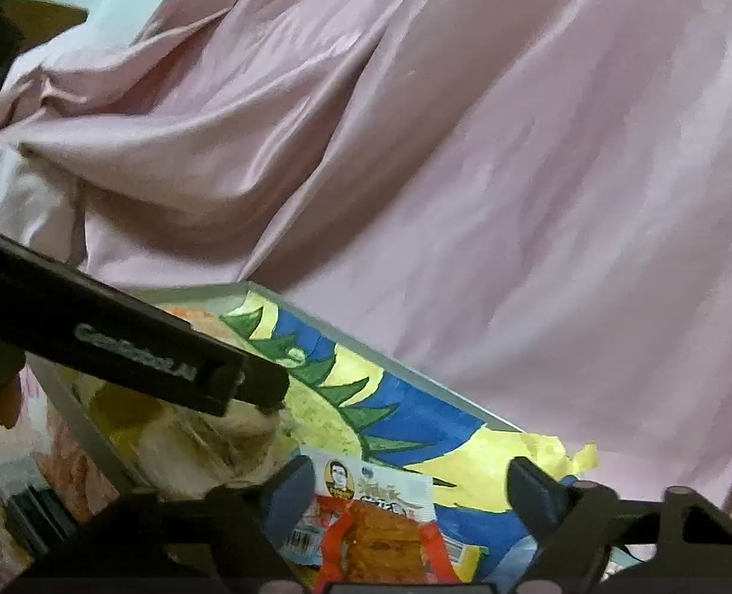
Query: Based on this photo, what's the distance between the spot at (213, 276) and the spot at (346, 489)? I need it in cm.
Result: about 32.1 cm
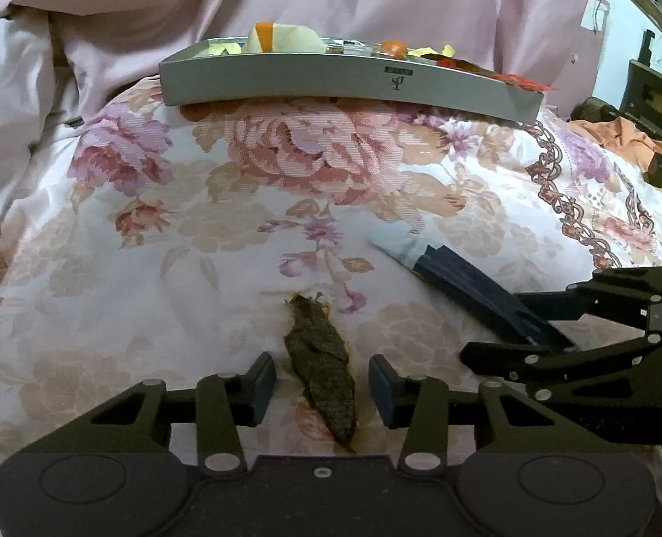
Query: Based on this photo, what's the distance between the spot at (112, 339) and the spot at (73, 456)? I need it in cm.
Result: about 11.9 cm
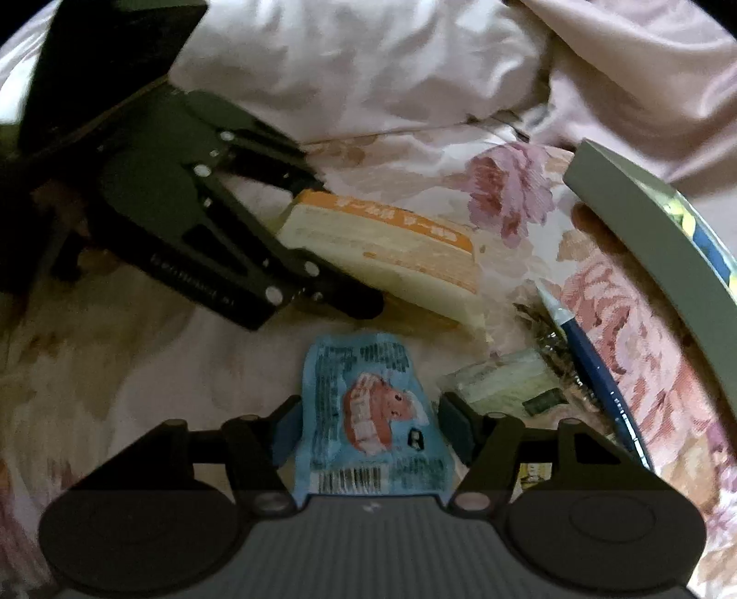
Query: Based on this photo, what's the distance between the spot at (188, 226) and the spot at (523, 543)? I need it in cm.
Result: about 11.9 cm
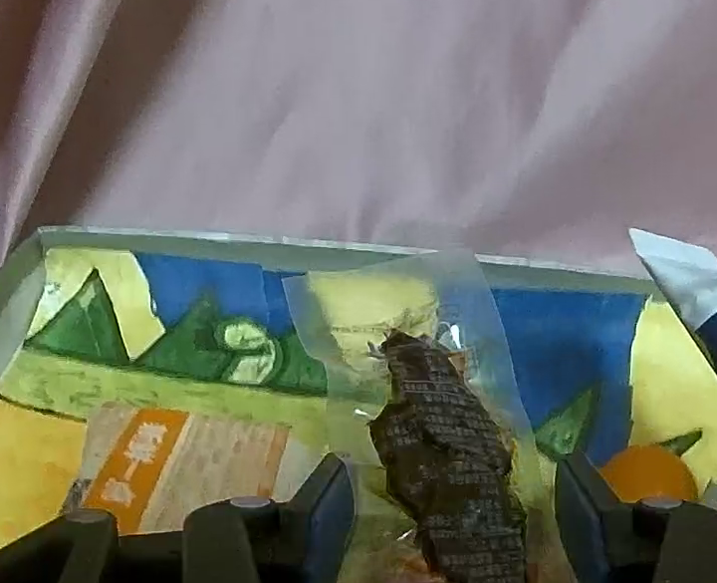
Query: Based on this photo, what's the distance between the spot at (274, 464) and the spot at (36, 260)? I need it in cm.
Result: about 17.6 cm
